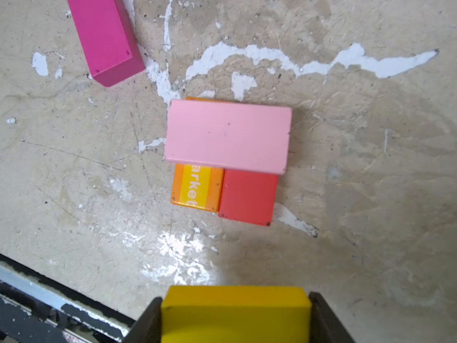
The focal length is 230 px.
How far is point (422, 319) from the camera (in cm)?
12.4
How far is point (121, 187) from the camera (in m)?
0.15
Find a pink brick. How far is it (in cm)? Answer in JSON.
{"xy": [105, 32], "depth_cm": 13.4}
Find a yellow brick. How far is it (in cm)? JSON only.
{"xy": [237, 332], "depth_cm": 8.4}
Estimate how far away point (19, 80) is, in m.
0.16
